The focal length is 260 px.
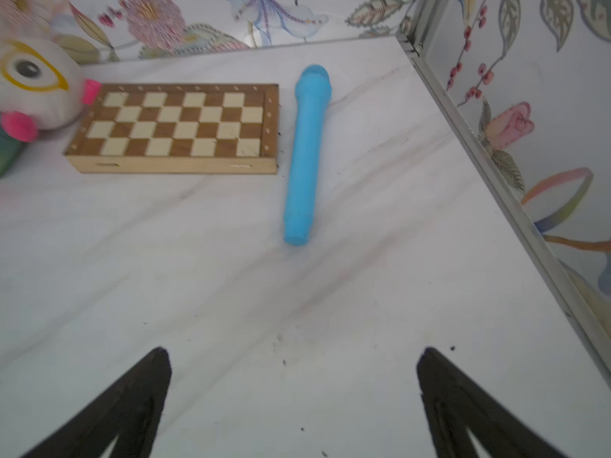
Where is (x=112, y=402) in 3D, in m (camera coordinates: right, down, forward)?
(-0.052, 0.043, 0.068)

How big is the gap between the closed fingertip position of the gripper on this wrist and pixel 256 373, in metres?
0.15

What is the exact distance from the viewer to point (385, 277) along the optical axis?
0.871ft

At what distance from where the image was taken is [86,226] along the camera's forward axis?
0.893 ft

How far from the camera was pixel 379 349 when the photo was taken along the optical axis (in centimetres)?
23.6

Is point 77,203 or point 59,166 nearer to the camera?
point 77,203

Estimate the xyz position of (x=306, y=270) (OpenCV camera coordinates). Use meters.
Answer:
(0.000, 0.039, 0.265)

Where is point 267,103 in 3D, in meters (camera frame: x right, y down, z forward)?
(-0.050, -0.152, 0.325)

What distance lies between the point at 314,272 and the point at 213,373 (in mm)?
123

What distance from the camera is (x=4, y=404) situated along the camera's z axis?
0.658ft

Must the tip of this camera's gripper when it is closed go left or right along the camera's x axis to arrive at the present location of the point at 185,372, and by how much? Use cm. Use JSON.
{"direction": "left", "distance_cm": 9.9}

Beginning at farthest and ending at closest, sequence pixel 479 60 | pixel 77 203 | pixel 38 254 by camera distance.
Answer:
pixel 479 60
pixel 77 203
pixel 38 254

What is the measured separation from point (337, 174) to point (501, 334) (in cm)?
22.0

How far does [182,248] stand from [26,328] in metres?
0.15

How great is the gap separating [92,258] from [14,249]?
0.286 feet

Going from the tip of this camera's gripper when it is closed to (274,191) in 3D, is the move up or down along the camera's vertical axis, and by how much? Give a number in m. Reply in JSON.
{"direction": "up", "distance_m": 0.090}

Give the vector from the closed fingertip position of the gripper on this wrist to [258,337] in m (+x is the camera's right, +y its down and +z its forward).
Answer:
(-0.039, 0.044, 0.138)

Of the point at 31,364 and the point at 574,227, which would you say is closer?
the point at 31,364

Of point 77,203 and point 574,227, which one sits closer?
point 77,203

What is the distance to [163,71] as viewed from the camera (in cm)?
40.2

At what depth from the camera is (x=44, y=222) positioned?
10.70 inches

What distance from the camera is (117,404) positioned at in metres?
0.07

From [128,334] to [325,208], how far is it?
22.7 centimetres

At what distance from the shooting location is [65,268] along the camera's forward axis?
0.825 feet

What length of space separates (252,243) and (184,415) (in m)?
0.15

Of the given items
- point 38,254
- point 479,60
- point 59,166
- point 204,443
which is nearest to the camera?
point 204,443

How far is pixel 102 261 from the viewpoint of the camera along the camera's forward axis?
10.11 inches
